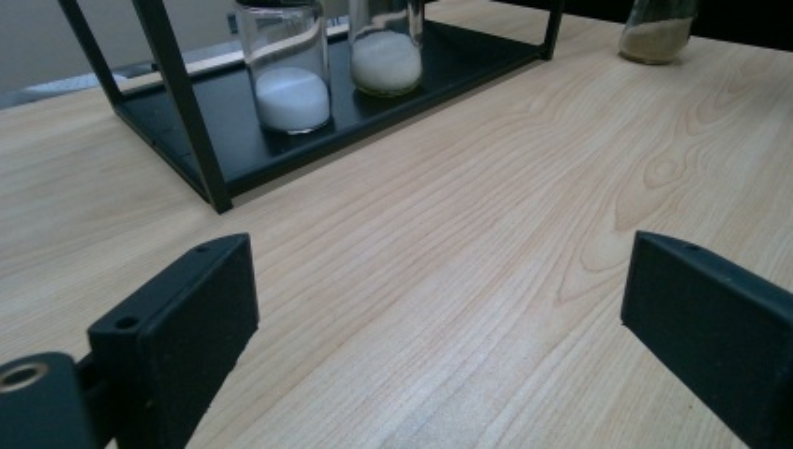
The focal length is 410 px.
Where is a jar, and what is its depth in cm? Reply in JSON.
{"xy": [281, 23], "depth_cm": 24.9}
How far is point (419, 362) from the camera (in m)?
0.166
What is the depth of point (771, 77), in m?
0.417
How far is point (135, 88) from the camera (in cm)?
35.8
